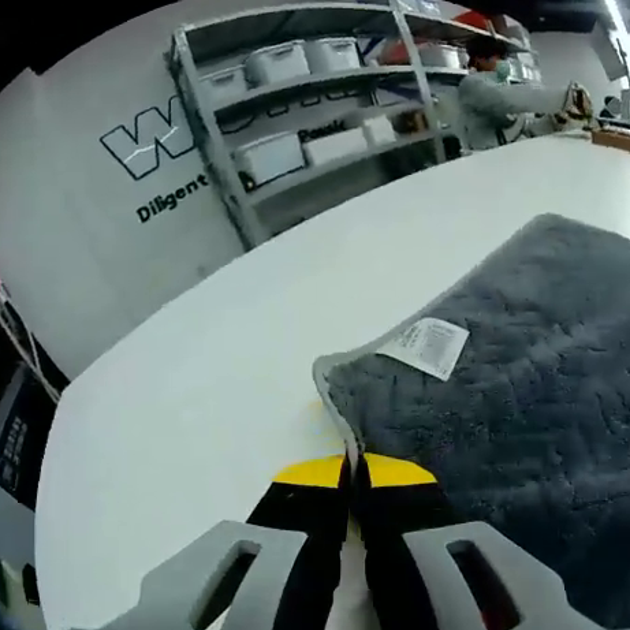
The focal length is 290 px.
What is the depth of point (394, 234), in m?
0.313
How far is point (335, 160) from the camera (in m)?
1.514
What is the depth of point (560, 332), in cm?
13.2
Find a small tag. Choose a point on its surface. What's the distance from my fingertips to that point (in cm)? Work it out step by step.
Where the fingertips would meet: at (345, 439), depth ~ 12.4 cm
Small tag: at (429, 345), depth ~ 15.2 cm
Ahead = object depth - fingertip depth = 15.2 - 12.4 = 2.8 cm
Right of the fingertips ~ 4.5 cm
Down from the fingertips ~ -4.1 cm
Straight-line distance = sqrt(ahead**2 + right**2 + down**2) = sqrt(2.8**2 + 4.5**2 + (-4.1)**2) = 6.7 cm
